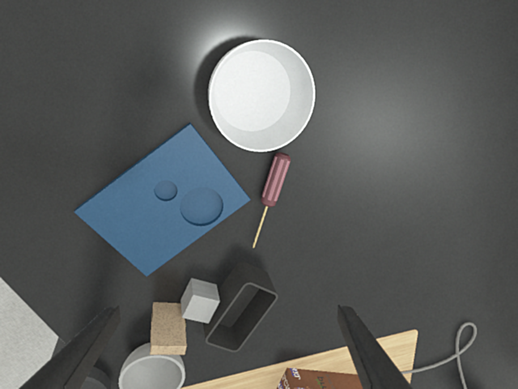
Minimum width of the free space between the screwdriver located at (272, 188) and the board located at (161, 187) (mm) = 13
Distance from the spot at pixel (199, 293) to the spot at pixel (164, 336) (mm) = 63
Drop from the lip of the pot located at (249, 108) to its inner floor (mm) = 48
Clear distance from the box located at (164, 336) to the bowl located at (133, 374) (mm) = 35
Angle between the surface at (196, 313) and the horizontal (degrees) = 0
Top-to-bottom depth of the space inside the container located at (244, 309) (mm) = 45
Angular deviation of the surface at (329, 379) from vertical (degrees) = 0
